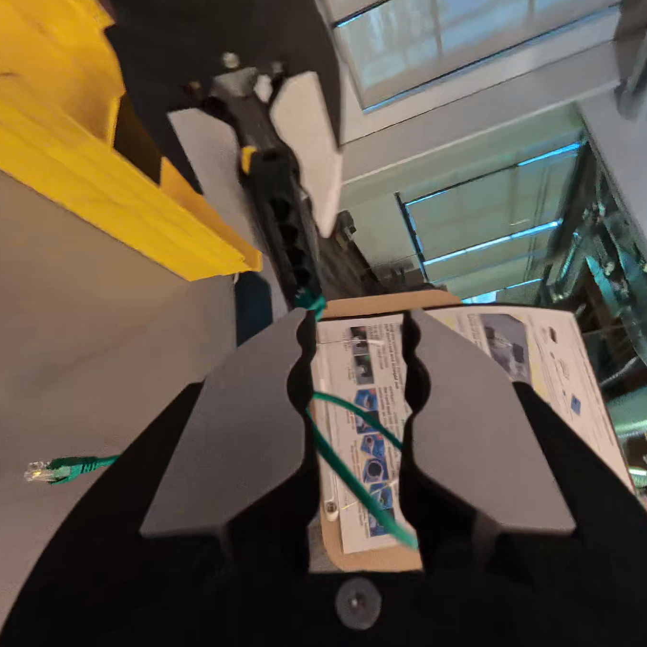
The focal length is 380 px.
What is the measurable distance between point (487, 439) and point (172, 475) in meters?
0.062

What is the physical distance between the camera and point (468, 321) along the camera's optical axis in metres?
0.524

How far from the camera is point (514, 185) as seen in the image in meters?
4.445

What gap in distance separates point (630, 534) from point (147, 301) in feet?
1.571

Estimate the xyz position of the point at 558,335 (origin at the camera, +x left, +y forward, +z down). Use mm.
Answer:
(-367, 559, 20)

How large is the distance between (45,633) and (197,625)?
0.85 inches

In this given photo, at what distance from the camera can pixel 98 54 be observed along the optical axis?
457mm

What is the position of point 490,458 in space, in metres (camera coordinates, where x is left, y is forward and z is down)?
(-0.033, 0.071, 0.026)

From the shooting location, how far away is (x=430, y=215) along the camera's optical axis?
15.839ft

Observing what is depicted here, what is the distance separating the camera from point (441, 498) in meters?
0.065

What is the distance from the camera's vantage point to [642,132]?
267.0cm

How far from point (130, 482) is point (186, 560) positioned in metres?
0.021

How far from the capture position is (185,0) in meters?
0.103

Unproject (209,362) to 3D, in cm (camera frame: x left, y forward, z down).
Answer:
(14.7, 53.1, 5.4)

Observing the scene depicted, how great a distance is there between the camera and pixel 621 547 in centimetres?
5.4

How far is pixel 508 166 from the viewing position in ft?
13.668
